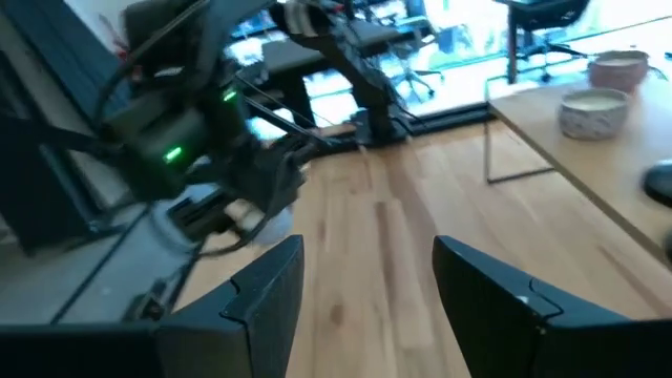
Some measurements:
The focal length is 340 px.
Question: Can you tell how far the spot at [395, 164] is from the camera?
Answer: 70.6 cm

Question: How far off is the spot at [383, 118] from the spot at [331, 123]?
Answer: 21.8 cm

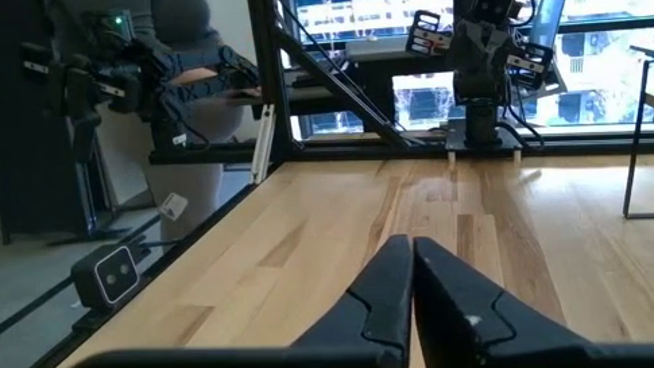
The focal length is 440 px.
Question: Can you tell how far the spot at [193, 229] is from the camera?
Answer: 62.7 cm

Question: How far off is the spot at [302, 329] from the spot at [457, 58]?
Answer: 39.1 cm

